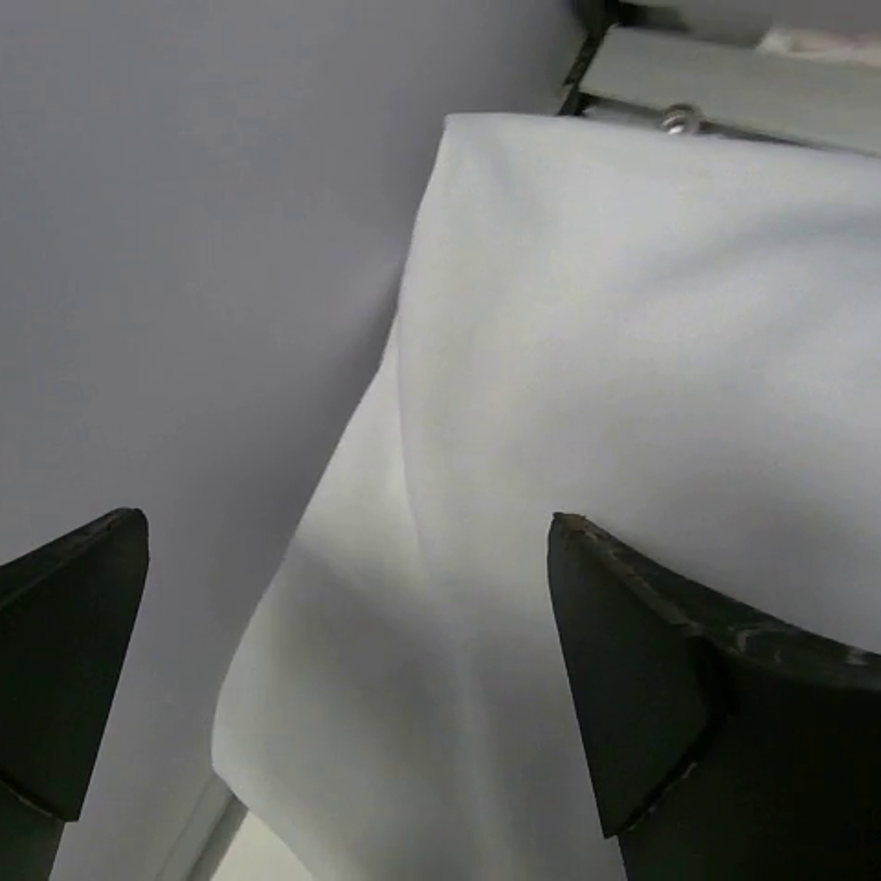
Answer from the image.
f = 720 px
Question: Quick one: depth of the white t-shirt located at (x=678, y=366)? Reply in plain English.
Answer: About 176mm from the camera.

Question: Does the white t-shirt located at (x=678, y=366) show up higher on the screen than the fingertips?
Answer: Yes.

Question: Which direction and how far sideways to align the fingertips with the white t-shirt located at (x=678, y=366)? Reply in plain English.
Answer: From here, 81mm right.

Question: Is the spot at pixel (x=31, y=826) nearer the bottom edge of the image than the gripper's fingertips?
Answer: Yes.

